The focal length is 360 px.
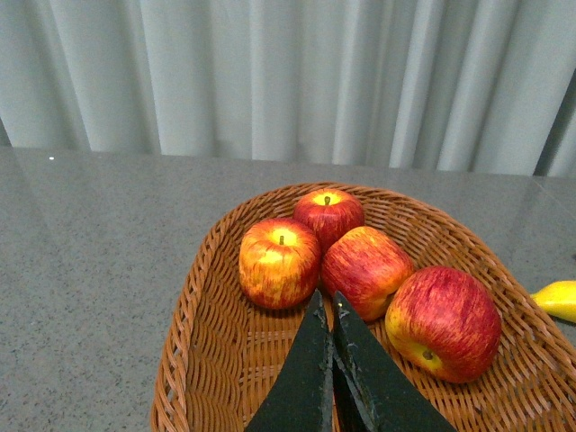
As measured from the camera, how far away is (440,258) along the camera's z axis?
1.087ft

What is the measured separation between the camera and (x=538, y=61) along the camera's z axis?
1.723 feet

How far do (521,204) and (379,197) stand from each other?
27.2 centimetres

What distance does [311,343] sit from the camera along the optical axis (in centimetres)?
7.5

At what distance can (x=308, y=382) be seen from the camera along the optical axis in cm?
6.4

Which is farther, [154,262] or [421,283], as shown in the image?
[154,262]

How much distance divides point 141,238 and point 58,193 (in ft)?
0.633

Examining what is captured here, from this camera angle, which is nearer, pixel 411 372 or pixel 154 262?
pixel 411 372

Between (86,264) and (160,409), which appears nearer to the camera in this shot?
(160,409)

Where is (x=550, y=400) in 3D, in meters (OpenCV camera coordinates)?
(0.149, 0.102, 0.202)

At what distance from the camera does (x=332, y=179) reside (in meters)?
0.583

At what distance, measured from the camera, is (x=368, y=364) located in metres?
0.069

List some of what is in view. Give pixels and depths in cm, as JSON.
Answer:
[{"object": "apples", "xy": [368, 271], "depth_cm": 26.2}]

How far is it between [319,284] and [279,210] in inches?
3.75

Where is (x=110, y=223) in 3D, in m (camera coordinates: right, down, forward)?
(-0.221, 0.003, 0.445)

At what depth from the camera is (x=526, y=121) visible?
0.566 meters

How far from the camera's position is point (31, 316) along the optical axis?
0.312 meters

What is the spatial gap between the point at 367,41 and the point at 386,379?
0.567 m
